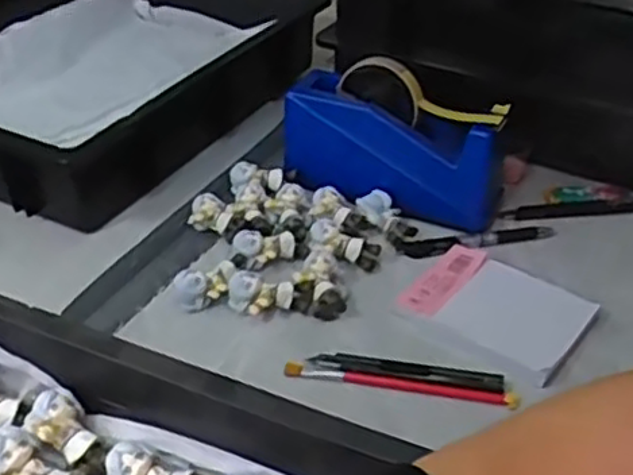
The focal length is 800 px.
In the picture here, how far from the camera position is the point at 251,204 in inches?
27.44

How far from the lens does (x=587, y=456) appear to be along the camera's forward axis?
324 mm

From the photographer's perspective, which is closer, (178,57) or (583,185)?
(583,185)

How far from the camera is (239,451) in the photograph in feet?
1.510

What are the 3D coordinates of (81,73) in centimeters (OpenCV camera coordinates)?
(-25.9, -18.1, 88.6)

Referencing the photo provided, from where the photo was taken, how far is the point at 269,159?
2.407 ft

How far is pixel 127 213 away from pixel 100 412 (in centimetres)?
28.1

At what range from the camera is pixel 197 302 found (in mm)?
625

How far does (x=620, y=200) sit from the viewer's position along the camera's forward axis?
2.208 ft

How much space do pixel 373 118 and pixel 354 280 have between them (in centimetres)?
14.0

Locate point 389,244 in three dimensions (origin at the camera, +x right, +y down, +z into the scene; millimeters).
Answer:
(61, 6, 664)

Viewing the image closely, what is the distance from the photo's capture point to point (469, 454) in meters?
0.328

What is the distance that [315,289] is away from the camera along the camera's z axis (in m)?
0.618

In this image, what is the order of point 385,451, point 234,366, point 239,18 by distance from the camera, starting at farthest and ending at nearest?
point 239,18, point 234,366, point 385,451

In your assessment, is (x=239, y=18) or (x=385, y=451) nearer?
(x=385, y=451)

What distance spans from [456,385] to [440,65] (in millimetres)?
301

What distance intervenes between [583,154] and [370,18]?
22.2cm

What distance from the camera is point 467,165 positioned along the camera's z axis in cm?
64.3

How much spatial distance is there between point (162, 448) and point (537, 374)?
26.0 cm

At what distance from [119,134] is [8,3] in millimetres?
417

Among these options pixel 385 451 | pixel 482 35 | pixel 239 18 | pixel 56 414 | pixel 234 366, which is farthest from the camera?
pixel 239 18

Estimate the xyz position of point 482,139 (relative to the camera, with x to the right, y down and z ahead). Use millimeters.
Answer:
(131, -77, 626)

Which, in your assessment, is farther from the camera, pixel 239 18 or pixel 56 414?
pixel 239 18
